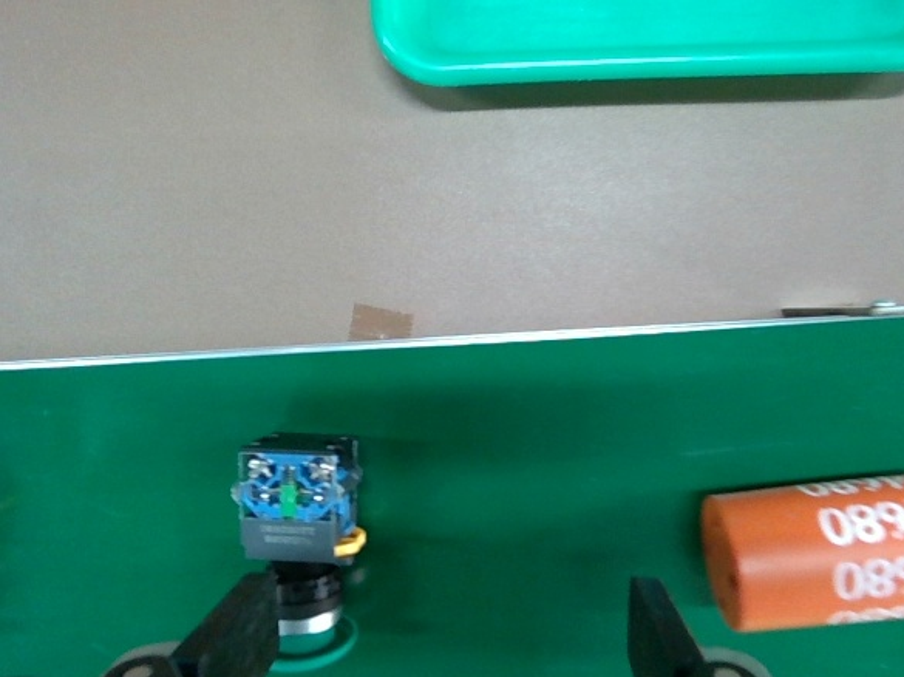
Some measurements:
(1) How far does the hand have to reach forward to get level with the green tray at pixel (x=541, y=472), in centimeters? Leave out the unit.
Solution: 5.8
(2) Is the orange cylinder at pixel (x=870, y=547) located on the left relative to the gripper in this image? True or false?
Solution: false
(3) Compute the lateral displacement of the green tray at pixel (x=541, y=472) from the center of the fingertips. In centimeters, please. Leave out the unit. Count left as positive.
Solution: -2.7
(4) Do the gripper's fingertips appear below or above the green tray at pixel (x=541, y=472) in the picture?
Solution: below
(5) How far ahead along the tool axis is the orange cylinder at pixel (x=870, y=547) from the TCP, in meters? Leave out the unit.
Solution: 0.025
